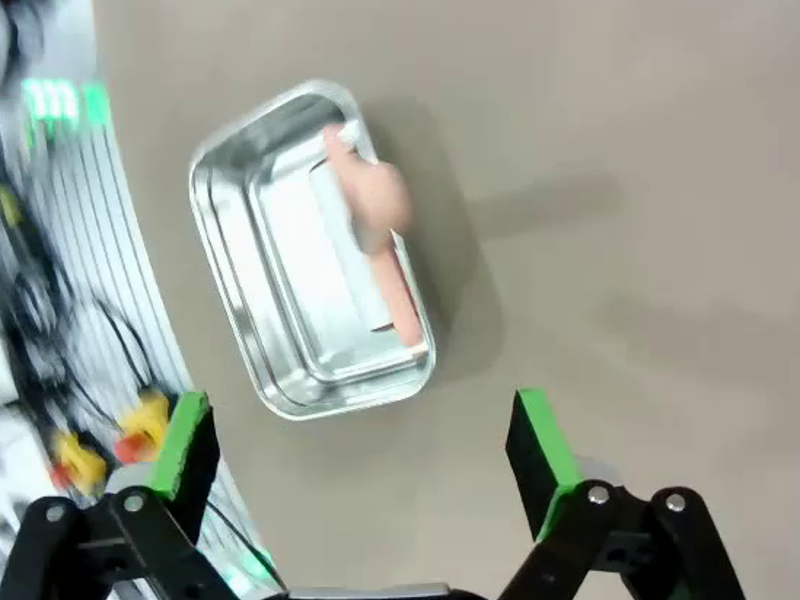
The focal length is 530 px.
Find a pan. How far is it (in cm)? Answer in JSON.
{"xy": [305, 249], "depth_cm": 37.1}
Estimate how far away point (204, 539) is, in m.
0.66
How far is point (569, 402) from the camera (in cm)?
31.0
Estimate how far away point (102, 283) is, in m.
0.68
